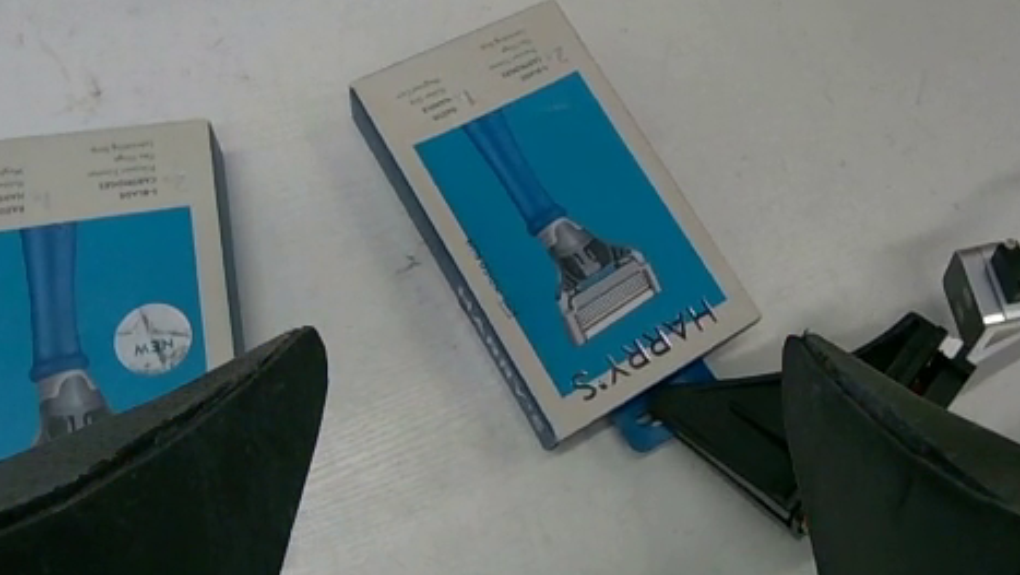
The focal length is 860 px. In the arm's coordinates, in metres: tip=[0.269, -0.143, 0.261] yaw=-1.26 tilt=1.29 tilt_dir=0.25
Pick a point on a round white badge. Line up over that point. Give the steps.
Round white badge: pixel (149, 337)
Spot straight below the gripper: (454, 500)
Offset right in the image ≈ -0.126 m
Offset up in the image ≈ 0.052 m
Image right, in the arm's axes = (cos(yaw), sin(yaw)) = (cos(-1.26), sin(-1.26)) = (0.306, -0.952)
Image up, in the arm's axes = (-sin(yaw), cos(yaw)) = (0.952, 0.306)
Move = offset right × image right + offset up × image up = -0.126 × (0.306, -0.952) + 0.052 × (0.952, 0.306) = (0.011, 0.136) m
Target = tip + move = (0.269, -0.143) + (0.011, 0.136) = (0.280, -0.007) m
Length of the move = √(0.011² + 0.136²) = 0.136 m
Already lined up (within 0.02 m)? 0.136 ≥ 0.02, so no
